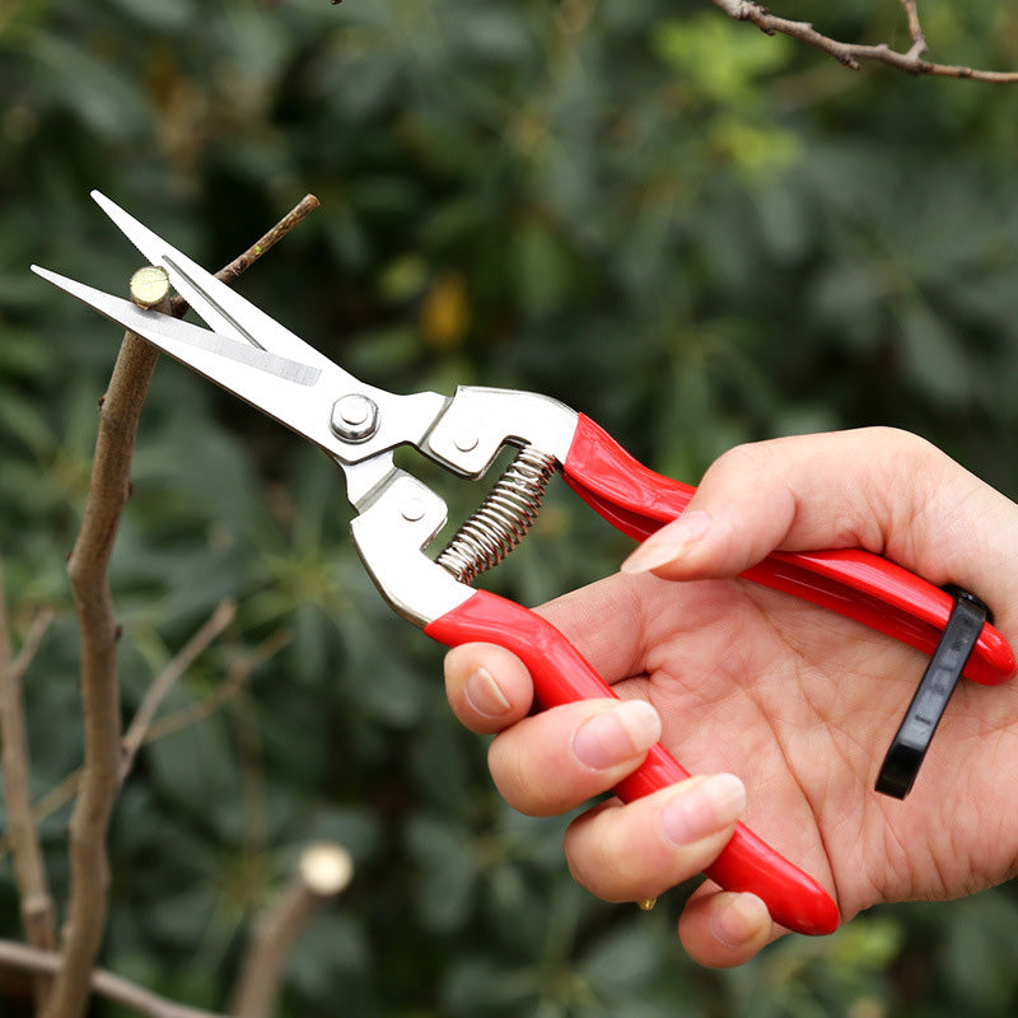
Q1. Give an estimate of the distance between the coiled spring at (500, 517) and the black clip on handle at (933, 694).
a) 82 mm
b) 181 mm
c) 122 mm
d) 269 mm
A1. a

Q2. What distance separates the red handle grip at (657, 766) from the camera?
a) 289 mm
b) 196 mm
A2. a

Q3. Is the spot at (307, 502) or the black clip on handle at (933, 694) the nearer one?
a) the black clip on handle at (933, 694)
b) the spot at (307, 502)
A3. a

Q4. Depth of the coiled spring at (500, 517) from the viewer?
a) 658 mm
b) 299 mm
c) 444 mm
d) 976 mm
A4. b

Q5. How much distance separates the camera from the spot at (865, 717)?
a) 108 mm
b) 341 mm
c) 192 mm
d) 607 mm
A5. b

Q6. Is the spot at (440, 722) less than 200 mm out from the lens?
a) No
b) Yes
A6. a

